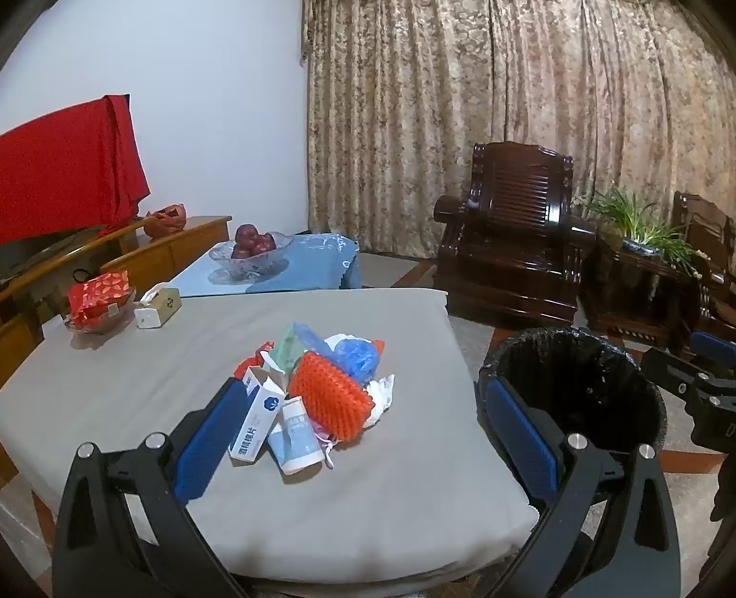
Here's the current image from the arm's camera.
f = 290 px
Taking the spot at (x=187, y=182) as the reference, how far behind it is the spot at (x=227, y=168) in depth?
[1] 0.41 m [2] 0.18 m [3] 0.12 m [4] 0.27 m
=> [4]
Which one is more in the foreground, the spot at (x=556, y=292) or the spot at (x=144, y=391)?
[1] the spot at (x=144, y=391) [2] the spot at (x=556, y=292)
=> [1]
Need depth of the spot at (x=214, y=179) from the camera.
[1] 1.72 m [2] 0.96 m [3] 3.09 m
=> [1]
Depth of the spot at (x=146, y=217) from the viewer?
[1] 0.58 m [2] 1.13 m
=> [2]
